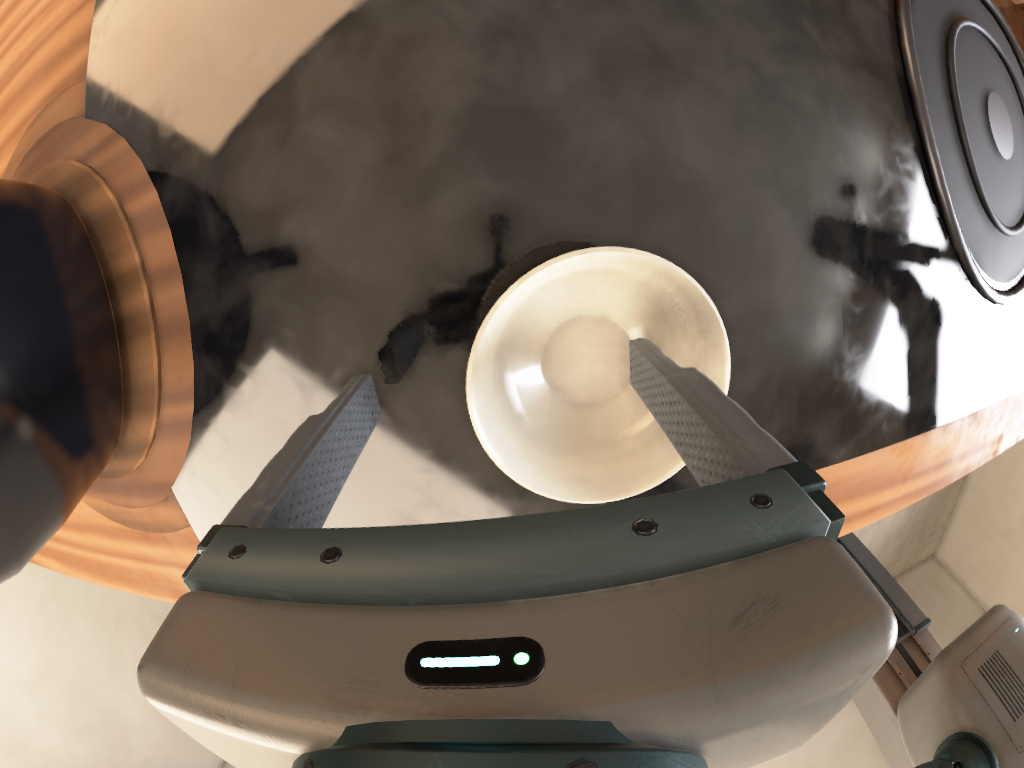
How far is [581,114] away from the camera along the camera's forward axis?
184mm

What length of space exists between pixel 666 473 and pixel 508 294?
0.389 ft

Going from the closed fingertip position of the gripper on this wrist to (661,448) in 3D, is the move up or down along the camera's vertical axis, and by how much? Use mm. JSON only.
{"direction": "down", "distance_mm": 37}

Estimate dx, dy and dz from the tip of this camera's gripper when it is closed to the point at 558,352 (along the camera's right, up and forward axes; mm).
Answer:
(30, 14, 14)

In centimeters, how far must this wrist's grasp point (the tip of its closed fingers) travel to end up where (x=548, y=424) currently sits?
4.1

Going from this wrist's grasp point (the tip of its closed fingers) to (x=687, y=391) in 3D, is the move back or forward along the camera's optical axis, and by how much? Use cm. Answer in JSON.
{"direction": "back", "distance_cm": 6.7}

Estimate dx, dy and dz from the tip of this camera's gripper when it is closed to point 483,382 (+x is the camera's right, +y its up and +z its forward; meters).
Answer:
(-0.008, -0.002, -0.015)

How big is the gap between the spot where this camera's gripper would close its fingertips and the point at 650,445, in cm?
8.8

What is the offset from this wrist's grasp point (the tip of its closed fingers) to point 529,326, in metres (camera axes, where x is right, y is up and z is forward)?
(0.014, 0.026, 0.002)

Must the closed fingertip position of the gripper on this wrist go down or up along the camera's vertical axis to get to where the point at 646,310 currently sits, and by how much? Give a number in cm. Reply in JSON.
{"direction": "up", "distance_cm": 3.5}

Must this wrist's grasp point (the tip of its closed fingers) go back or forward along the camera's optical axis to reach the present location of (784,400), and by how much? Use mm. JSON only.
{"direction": "forward", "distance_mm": 37}

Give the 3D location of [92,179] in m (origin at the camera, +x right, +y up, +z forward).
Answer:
(-0.293, 0.143, 0.165)

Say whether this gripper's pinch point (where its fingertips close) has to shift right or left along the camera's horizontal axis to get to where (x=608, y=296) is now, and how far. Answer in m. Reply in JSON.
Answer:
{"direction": "right", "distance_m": 0.054}

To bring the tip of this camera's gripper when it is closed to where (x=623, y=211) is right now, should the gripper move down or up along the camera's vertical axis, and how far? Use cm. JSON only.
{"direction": "up", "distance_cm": 8.7}

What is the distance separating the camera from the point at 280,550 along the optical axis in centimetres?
7.3

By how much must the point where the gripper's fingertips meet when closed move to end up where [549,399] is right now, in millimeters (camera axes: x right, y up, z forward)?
(26, -11, 21)

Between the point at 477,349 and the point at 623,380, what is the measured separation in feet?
0.309

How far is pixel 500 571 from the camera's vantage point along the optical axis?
65mm

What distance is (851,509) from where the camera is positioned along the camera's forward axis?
1.069 feet

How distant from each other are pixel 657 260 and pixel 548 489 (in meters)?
0.118
